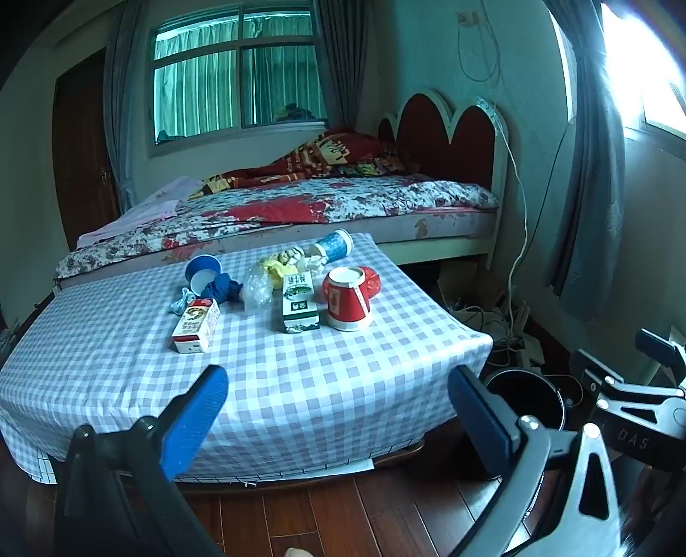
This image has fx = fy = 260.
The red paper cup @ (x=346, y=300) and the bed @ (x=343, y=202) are 563 millimeters apart.
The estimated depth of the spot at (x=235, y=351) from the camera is 366 millimeters.
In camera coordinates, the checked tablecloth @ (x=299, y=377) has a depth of 319 millimeters.
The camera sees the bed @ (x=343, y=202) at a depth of 843 millimeters.
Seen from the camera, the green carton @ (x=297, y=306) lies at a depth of 395 millimeters.
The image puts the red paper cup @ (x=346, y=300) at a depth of 376 millimeters.
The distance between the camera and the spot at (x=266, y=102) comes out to 1792 millimeters.
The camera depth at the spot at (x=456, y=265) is 1122 millimeters.
